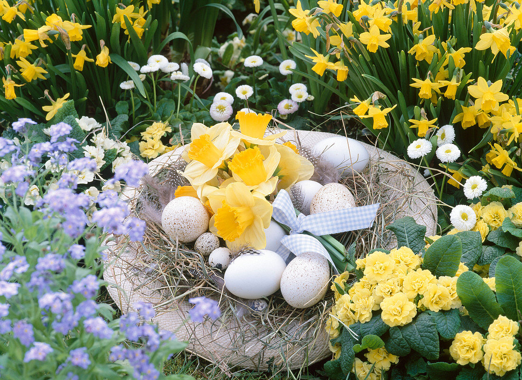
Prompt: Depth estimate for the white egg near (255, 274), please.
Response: Looks like 65.6 centimetres.

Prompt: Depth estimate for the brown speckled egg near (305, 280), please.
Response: Looks like 65.1 centimetres.

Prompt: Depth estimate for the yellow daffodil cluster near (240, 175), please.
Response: Looks like 68.5 centimetres.

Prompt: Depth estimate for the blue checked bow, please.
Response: Looks like 69.7 centimetres.

